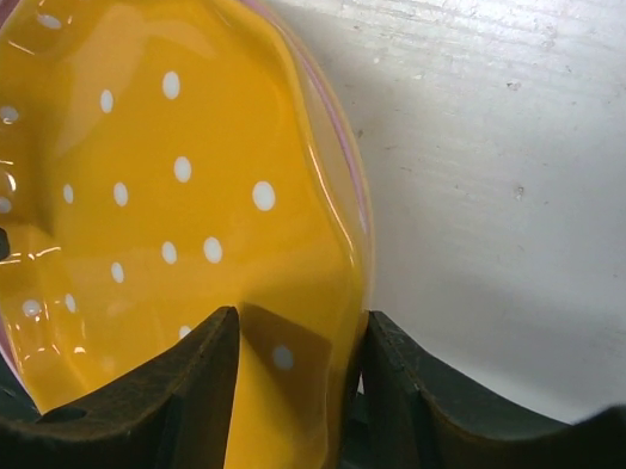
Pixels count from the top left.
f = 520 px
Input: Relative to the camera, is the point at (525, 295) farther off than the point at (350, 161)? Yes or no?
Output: Yes
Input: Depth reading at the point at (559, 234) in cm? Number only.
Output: 16.3
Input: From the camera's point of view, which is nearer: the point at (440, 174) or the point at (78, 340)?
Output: point at (440, 174)
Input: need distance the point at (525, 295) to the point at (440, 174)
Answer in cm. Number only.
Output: 4.9
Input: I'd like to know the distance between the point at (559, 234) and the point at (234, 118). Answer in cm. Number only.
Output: 10.6
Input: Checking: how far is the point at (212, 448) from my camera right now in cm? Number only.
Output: 10.2
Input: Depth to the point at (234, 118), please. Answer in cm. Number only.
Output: 15.2
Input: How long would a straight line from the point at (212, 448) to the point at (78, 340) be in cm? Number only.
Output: 14.1
